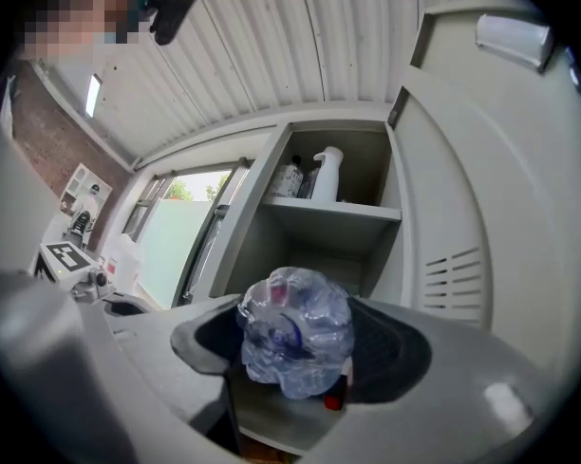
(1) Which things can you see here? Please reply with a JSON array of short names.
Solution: ["clear plastic bottle", "gripper jaws", "open cabinet", "shelf", "white bottle", "cabinet door", "window", "corrugated ceiling", "ceiling light", "brick wall"]
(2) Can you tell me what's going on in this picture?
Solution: A gripper holds a clear, crumpled plastic bottle in front of an open grey cabinet with a few bottles on its upper shelf.
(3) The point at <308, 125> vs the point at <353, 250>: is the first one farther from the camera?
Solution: No.
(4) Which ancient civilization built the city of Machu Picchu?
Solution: Machu Picchu was built by the Inca civilization.
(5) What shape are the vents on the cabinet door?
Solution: Long, narrow slots
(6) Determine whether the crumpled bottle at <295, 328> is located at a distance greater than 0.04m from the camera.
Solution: Yes.
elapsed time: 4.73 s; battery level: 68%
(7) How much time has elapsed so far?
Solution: The elapsed time is 4.73 seconds.
